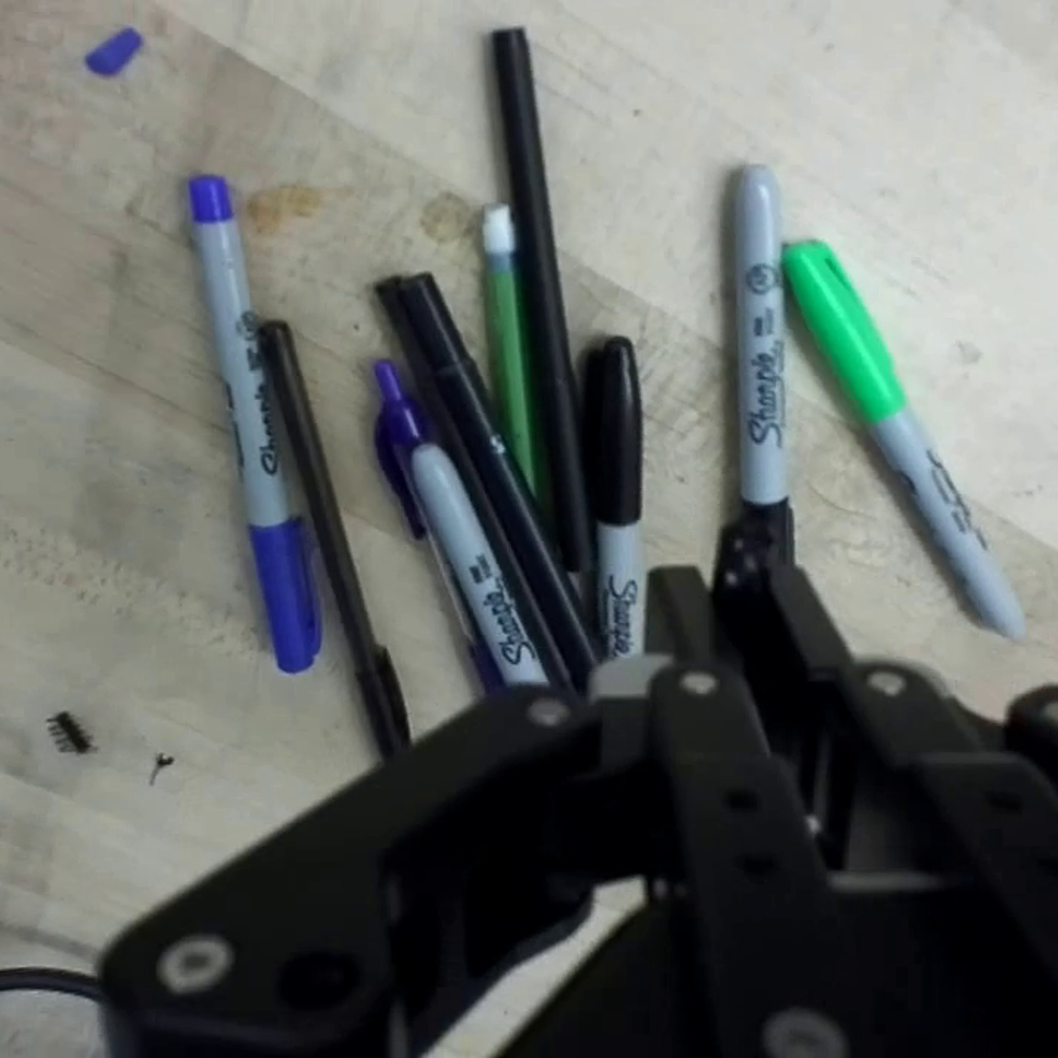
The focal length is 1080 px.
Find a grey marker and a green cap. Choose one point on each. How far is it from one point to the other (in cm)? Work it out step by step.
Grey marker: pixel (450, 516), depth ≈ 27.7 cm
Green cap: pixel (829, 303), depth ≈ 26.0 cm
Difference in the image plane ≈ 10.6 cm
Depth difference = 27.7 − 26.0 = 1.7 cm
Straight-line distance = √(difference in the image plane² + depth difference²) = √(10.6² + 1.7²) = 10.7 cm
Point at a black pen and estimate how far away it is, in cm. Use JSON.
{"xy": [378, 685], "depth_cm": 31.6}
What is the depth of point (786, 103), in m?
0.250
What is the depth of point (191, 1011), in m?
0.078
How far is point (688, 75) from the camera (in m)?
0.247
